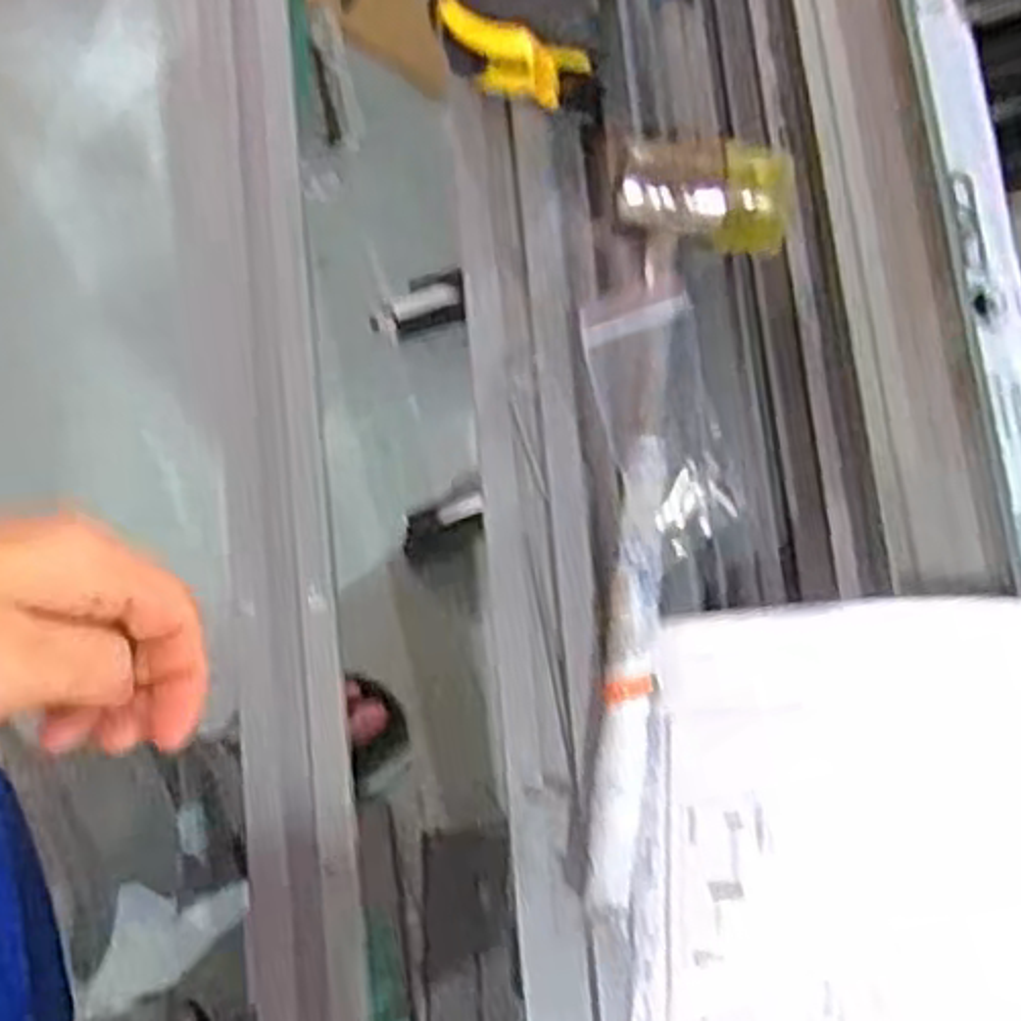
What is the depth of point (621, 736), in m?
0.409
